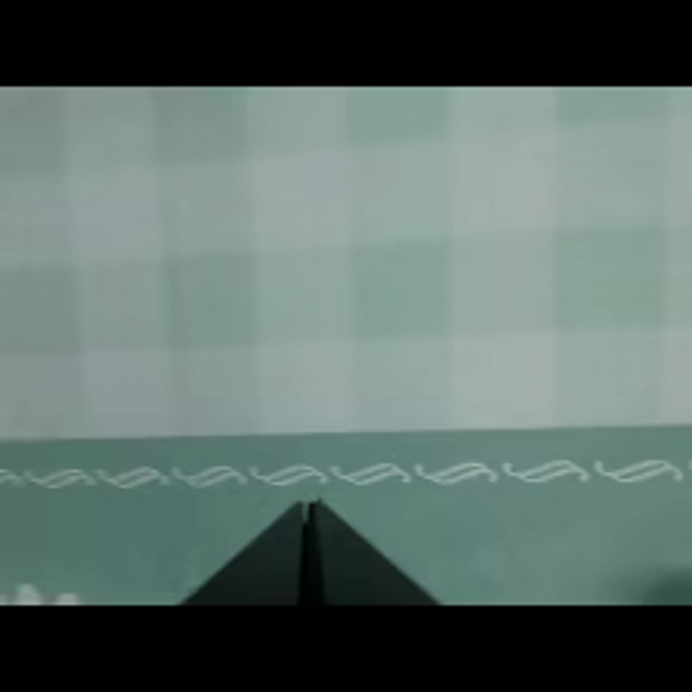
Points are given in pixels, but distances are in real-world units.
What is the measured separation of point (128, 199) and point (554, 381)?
20.3 centimetres

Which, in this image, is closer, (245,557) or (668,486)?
(245,557)

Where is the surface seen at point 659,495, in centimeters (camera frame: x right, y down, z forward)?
(15.0, 4.7, 29.7)

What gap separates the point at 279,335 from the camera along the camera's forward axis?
0.316 m

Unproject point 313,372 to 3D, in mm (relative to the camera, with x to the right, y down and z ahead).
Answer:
(6, -5, 315)

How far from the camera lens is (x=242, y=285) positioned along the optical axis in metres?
0.316

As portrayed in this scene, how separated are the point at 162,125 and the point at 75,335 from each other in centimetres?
10.4

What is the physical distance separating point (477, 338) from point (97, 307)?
0.568ft

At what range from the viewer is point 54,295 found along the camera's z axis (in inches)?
13.11

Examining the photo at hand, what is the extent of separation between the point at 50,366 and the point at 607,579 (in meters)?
0.270

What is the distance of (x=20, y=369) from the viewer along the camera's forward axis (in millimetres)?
341

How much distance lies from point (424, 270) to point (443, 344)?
1.28 inches

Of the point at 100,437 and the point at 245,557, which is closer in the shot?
the point at 245,557

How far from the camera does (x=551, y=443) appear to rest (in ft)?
0.989

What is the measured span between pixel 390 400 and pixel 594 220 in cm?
11.0

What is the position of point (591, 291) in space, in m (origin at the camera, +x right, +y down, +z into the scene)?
(0.119, -0.038, 0.289)

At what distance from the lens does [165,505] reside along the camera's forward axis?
1.110 ft

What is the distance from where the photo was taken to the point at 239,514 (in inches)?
13.05

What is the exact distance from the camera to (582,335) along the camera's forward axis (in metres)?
0.292

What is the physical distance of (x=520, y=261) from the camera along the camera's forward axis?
29.2cm
